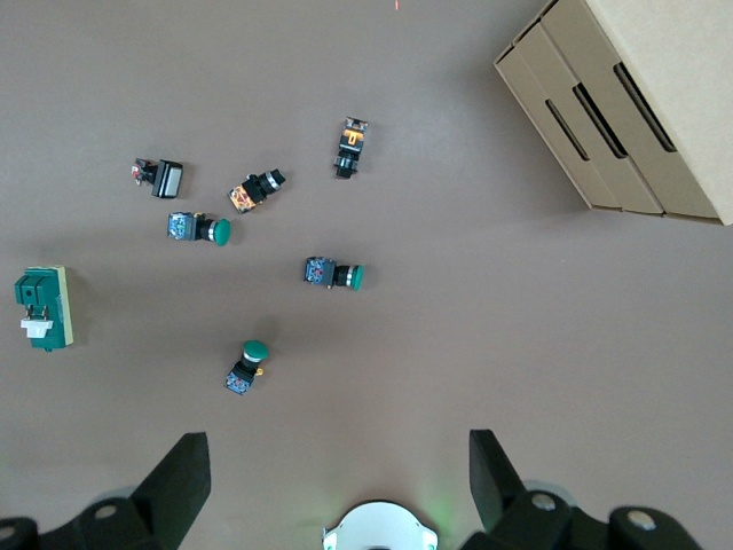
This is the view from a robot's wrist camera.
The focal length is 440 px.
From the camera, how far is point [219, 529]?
Maybe 29.4 inches.
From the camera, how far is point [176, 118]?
Maybe 23.9 inches.
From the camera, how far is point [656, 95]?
Maybe 13.9 inches.
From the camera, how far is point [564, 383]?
Maybe 26.6 inches.
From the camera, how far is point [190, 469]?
Maybe 5.3 inches.
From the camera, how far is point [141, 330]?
Maybe 26.5 inches.
